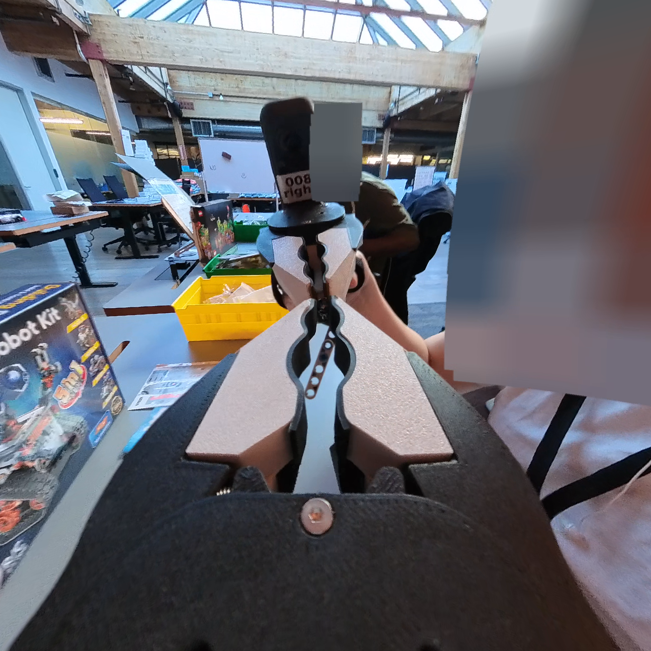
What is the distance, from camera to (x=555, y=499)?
0.867 feet

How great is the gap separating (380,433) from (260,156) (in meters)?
4.151

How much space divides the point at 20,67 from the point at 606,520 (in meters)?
8.297

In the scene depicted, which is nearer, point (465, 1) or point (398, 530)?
point (398, 530)

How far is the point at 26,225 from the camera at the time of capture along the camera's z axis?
6.310 ft

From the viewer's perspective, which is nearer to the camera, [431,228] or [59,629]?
[59,629]

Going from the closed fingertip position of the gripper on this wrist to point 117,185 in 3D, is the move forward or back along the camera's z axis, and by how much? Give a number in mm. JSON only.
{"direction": "forward", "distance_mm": 4704}

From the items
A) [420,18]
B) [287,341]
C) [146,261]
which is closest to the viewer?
[287,341]

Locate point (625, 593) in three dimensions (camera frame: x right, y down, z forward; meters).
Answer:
(0.239, 0.214, 0.218)

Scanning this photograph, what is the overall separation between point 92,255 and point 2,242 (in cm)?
280.5

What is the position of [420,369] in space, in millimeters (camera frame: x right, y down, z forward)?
(31, 14, 89)

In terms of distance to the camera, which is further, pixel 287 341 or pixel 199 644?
pixel 287 341

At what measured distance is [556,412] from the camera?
0.287 m

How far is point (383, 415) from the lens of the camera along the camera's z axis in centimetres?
7.3

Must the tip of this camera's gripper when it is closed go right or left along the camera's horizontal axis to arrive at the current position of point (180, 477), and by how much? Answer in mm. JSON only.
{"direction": "left", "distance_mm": 31}

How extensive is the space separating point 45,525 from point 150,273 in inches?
41.62

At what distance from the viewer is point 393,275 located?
133.5cm

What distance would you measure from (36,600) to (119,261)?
462.9cm

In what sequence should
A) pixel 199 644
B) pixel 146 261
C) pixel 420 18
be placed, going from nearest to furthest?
pixel 199 644 → pixel 146 261 → pixel 420 18

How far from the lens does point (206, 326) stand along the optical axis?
2.126 ft

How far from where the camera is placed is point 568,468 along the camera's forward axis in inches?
10.66

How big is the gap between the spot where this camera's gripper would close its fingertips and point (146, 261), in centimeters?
469.1

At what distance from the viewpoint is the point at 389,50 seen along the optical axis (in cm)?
499.5

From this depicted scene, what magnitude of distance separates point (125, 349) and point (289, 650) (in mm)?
753

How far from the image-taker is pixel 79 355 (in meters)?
0.373

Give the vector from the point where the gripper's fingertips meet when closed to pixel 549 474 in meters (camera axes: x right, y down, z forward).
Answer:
(0.235, 0.170, 0.133)

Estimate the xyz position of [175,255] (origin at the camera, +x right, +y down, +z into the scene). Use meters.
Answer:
(-0.742, -0.346, 1.354)
